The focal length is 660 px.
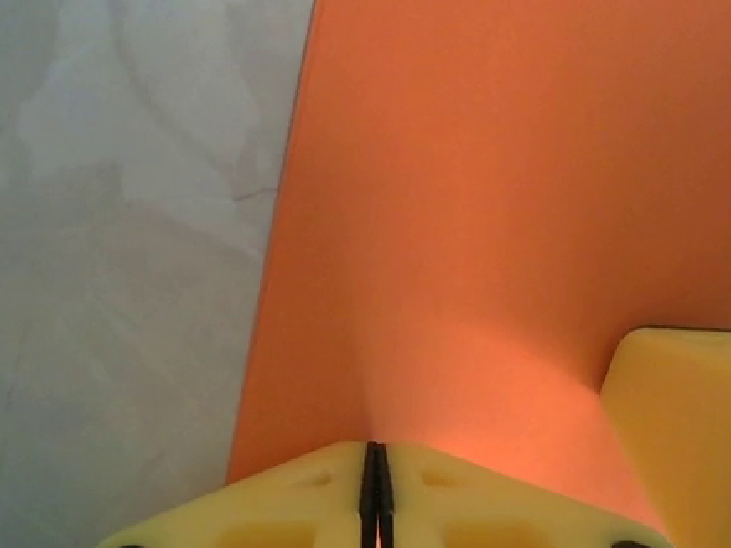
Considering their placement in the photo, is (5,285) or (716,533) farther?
(716,533)

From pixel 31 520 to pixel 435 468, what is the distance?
0.045 m

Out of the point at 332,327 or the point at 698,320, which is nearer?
the point at 332,327

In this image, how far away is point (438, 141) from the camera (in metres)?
0.083

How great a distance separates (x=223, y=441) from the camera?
81 mm

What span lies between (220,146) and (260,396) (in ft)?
0.103

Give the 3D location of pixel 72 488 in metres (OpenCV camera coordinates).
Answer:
(-0.031, 0.023, 0.072)

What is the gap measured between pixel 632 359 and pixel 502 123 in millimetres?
45

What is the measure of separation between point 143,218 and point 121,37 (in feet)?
0.058

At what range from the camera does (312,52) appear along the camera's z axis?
70mm

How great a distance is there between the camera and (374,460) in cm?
8.5

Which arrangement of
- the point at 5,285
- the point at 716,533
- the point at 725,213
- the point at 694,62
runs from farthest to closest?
the point at 725,213 > the point at 694,62 > the point at 716,533 > the point at 5,285

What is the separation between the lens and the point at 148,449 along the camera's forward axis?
76 mm

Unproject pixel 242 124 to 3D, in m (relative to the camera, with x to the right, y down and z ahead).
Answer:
(-0.013, -0.016, 0.069)

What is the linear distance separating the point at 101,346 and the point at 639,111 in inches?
3.36

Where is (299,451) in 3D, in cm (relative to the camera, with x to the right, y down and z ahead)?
(-0.9, 2.3, 8.8)

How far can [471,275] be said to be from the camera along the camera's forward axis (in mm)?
94

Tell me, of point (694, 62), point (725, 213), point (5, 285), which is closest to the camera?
point (5, 285)

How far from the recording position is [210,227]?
0.071 metres

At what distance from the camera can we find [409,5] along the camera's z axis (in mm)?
75

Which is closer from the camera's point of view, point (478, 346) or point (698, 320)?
point (478, 346)

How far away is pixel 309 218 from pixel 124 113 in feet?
0.079

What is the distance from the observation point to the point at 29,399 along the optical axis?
66 millimetres
